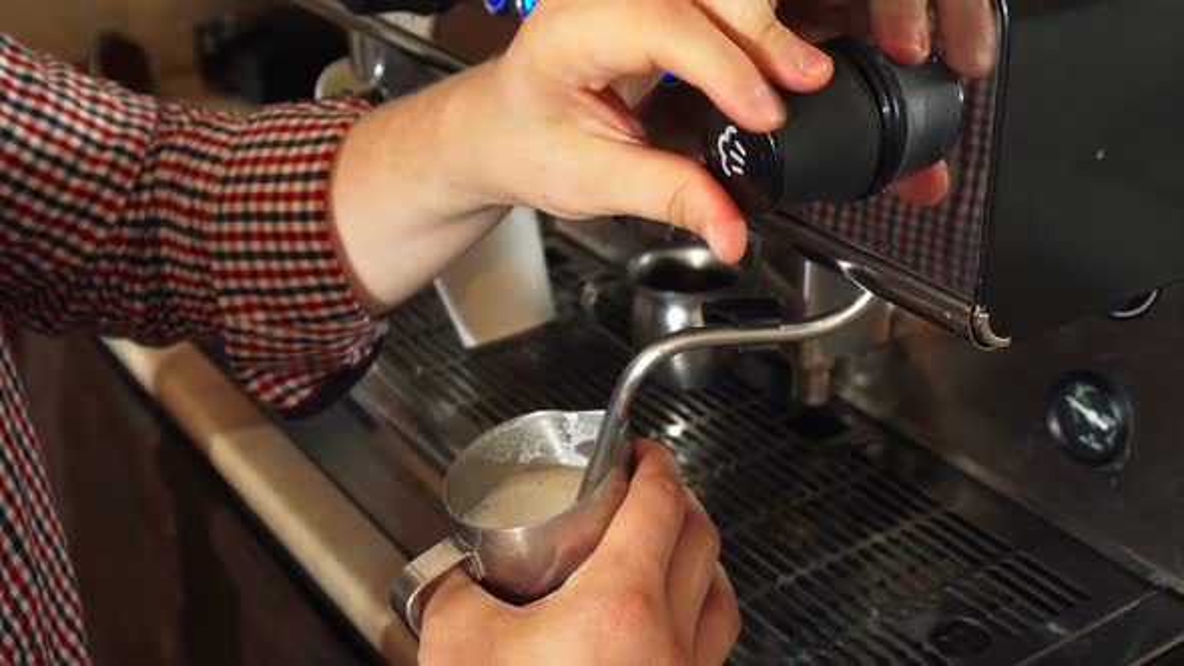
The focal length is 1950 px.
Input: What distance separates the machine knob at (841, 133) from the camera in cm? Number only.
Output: 70.4
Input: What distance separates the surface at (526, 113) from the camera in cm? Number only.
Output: 78.2
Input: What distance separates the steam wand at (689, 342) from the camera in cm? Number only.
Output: 78.9
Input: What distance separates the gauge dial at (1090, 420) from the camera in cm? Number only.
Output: 94.3
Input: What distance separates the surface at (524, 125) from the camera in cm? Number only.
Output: 78.9
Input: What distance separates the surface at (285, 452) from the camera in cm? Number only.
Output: 110.2
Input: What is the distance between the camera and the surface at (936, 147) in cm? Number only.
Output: 71.4
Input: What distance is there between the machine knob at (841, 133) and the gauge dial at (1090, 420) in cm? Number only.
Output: 30.4
